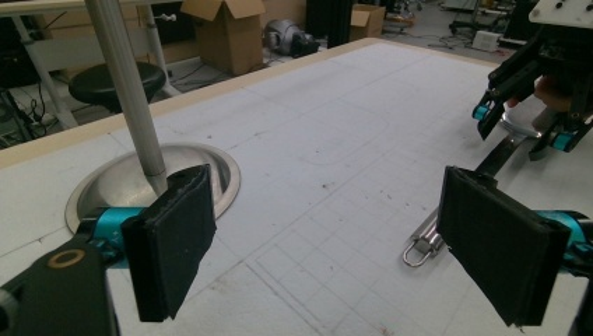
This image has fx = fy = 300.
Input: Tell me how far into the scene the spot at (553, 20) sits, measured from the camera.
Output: Roughly 25.8 cm from the viewpoint.
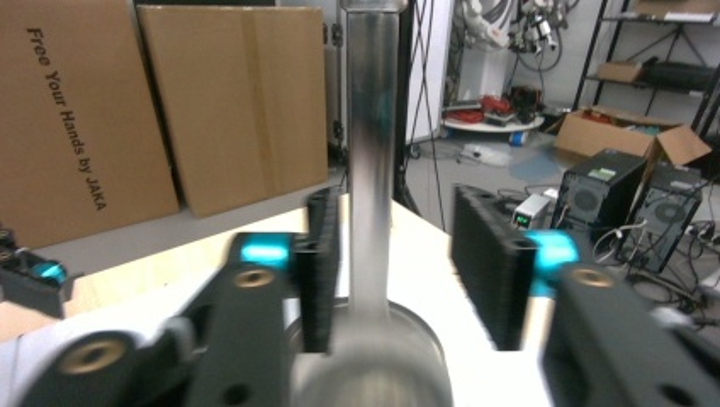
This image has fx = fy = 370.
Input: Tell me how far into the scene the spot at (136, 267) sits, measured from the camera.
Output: Roughly 44.7 cm from the viewpoint.
